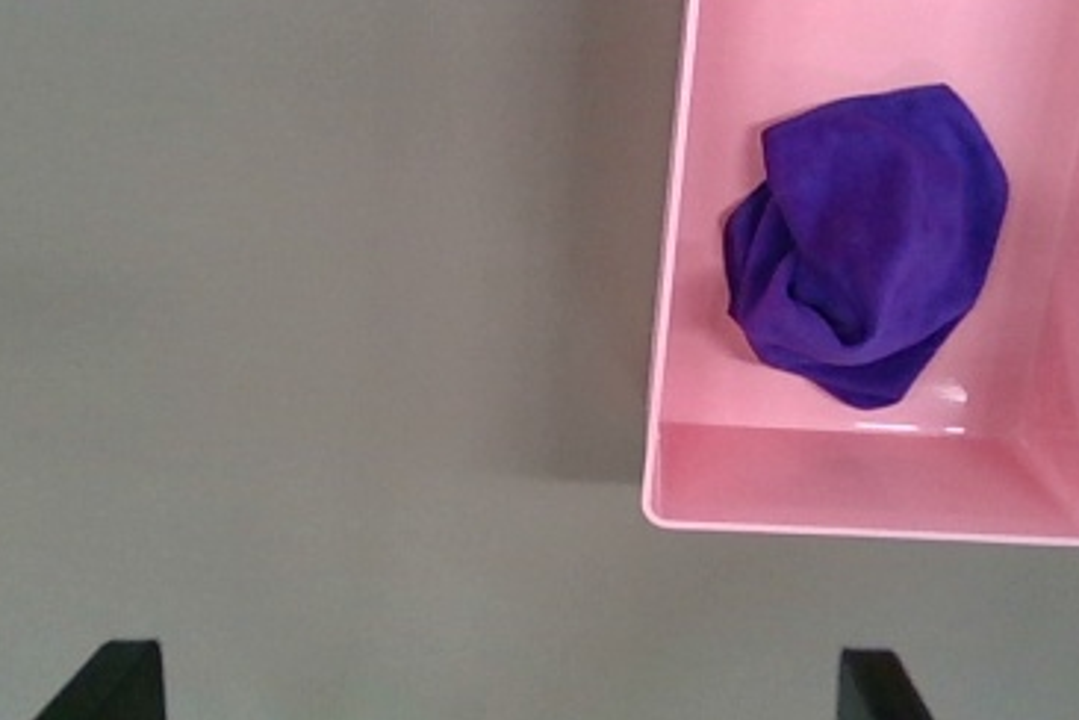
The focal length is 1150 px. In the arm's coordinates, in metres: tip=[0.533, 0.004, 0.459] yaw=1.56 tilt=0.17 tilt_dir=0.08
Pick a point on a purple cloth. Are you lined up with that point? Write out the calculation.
Purple cloth: at (859, 249)
Going straight down, the gripper lands at: (543, 125)
Gap right in the picture ≈ 0.159 m
Gap up in the picture ≈ -0.057 m
Picture right, in the arm's axes = (cos(yaw), sin(yaw)) = (cos(1.56), sin(1.56)) = (0.011, 1.000)
Picture up, in the arm's axes = (-sin(yaw), cos(yaw)) = (-1.000, 0.011)
Move = gap right × picture right + gap up × picture up = 0.159 × (0.011, 1.000) + (-0.057) × (-1.000, 0.011) = (0.059, 0.158) m
Goal = tip + move = (0.533, 0.004) + (0.059, 0.158) = (0.592, 0.162) m
Distance to move = √(0.059² + 0.158²) = 0.169 m
Lined up (within 0.02 m)? 0.169 ≥ 0.02, so no
